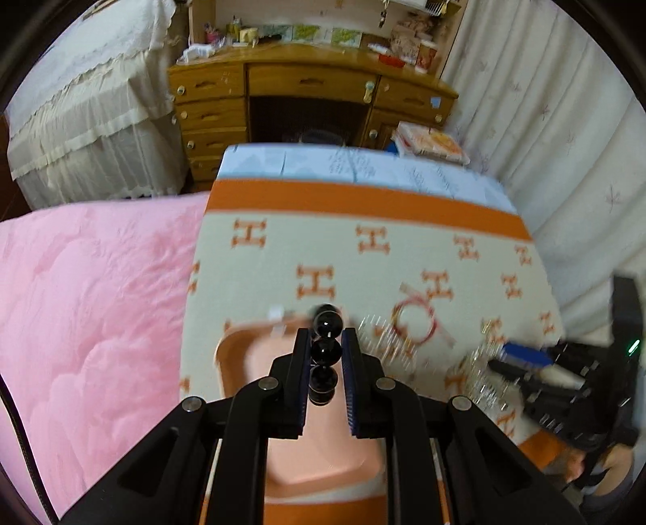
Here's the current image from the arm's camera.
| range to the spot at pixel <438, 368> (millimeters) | 273 |
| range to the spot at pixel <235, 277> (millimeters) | 299 |
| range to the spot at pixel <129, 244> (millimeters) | 432 |
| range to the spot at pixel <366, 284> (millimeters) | 316 |
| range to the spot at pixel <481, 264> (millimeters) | 361 |
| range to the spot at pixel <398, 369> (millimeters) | 269 |
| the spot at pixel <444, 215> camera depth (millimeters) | 401 |
